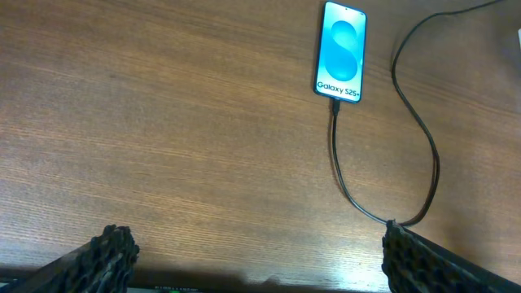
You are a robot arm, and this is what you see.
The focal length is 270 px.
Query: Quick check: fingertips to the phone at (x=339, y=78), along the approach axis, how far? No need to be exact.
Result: The phone at (x=339, y=78) is 33 centimetres ahead.
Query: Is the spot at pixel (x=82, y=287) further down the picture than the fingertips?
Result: Yes.
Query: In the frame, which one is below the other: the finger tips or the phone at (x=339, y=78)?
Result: In the frame, the finger tips are below the phone at (x=339, y=78).
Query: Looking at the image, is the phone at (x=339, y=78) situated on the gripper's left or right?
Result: I'd say right.
